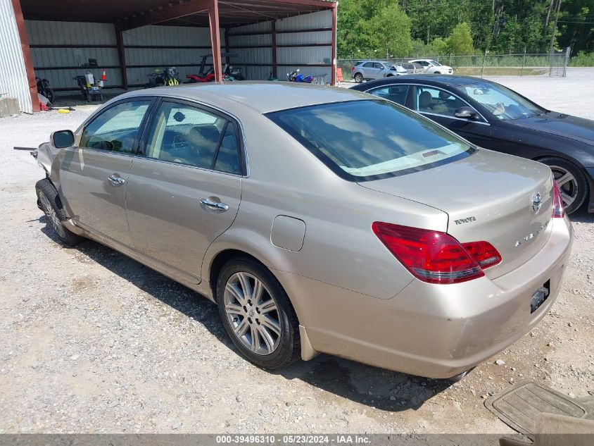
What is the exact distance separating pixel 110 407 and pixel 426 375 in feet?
5.87

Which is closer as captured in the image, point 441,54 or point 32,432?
point 32,432

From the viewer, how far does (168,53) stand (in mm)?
29510

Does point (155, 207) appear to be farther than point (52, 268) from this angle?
No

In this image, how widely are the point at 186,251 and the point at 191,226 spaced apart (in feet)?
0.73

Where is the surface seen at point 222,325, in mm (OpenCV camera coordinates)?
(-554, 761, 3584)

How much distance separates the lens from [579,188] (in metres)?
5.53

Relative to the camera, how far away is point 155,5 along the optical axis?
2279 centimetres

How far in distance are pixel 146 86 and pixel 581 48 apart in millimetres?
69801

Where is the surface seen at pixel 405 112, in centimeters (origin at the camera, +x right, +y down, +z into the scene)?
(82, -84, 366)

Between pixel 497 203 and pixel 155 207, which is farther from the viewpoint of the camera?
pixel 155 207

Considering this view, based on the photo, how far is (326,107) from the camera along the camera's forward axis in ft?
10.7

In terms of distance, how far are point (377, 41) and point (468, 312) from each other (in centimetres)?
5635

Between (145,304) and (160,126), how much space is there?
1437mm

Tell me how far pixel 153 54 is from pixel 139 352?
28.9 m

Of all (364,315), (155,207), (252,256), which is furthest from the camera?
(155,207)

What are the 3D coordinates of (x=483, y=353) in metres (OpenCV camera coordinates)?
(0.92, 0.64, 2.36)

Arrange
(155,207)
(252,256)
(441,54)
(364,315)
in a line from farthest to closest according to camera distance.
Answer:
(441,54), (155,207), (252,256), (364,315)

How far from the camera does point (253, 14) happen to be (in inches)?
998

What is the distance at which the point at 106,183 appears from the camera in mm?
3930

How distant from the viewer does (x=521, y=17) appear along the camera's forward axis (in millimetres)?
72088

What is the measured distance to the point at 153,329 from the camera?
356cm

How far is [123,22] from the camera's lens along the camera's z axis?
26665mm
